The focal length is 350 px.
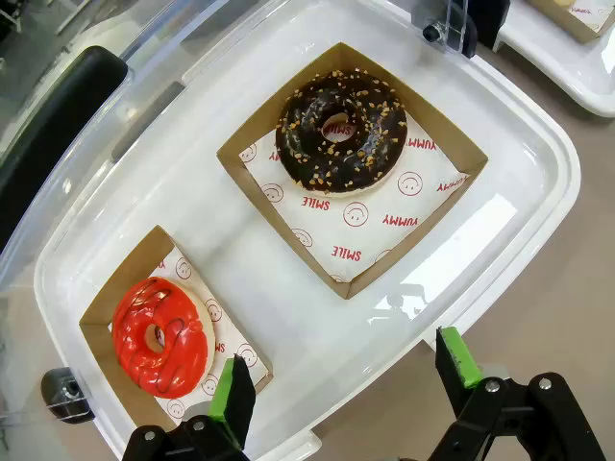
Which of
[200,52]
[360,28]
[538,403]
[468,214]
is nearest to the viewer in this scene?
[538,403]

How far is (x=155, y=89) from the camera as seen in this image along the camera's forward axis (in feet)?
0.92

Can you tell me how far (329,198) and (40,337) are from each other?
1.168 ft

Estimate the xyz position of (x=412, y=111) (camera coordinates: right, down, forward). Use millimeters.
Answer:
(75, -86, 227)

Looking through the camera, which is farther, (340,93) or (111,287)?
(111,287)

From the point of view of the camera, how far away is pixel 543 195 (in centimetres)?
20.7

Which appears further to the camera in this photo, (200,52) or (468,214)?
(200,52)

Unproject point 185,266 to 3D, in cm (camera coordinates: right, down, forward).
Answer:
(-9.6, 2.5, 26.6)

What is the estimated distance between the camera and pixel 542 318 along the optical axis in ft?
0.68

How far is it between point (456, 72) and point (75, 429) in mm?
504

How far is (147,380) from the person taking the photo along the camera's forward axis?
23.4 centimetres

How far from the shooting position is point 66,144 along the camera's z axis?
0.254ft

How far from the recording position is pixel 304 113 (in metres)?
0.23

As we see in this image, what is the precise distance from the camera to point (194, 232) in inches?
10.70

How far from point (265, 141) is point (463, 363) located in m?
0.21

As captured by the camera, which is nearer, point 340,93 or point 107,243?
point 340,93

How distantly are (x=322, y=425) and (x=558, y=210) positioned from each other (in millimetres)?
229

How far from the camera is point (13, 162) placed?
0.230 ft

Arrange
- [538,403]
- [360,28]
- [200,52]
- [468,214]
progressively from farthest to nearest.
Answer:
[200,52] → [360,28] → [468,214] → [538,403]

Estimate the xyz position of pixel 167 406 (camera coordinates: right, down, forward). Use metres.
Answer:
(-0.118, 0.147, 0.256)

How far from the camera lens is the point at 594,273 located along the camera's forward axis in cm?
20.0

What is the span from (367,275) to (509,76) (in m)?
0.20

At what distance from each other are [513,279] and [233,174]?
0.20m
